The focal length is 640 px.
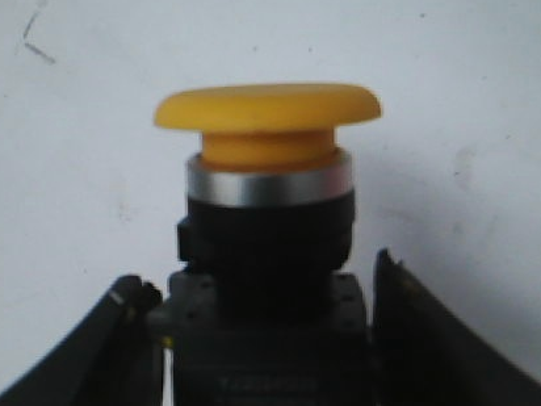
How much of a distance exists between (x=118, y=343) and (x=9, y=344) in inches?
8.09

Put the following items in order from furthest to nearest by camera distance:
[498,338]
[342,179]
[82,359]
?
[498,338] → [342,179] → [82,359]

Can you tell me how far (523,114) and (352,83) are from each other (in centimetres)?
6.3

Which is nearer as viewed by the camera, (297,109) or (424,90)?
(297,109)

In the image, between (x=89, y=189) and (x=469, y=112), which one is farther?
(x=89, y=189)

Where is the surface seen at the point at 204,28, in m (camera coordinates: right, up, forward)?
(-0.027, 0.071, 0.258)

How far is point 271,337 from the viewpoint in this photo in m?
0.104

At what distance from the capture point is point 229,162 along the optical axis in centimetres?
10.3

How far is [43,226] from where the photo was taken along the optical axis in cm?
27.0

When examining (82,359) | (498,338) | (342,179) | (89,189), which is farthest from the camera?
(89,189)

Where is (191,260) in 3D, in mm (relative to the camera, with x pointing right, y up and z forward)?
(-14, -10, 113)

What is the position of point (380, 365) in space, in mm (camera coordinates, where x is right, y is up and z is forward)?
(17, -25, 106)

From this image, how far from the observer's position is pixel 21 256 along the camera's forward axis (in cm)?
27.2

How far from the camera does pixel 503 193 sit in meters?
0.240

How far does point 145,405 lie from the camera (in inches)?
3.94

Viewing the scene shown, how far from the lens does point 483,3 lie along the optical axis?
0.240m

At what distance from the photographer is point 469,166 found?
24.2 centimetres

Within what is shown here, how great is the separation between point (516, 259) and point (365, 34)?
0.100 m

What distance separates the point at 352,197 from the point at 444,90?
145mm

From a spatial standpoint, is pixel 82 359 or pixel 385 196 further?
pixel 385 196

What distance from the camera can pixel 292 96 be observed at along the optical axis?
0.323 feet

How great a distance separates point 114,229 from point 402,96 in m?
0.126

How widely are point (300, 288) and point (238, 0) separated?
0.177 meters
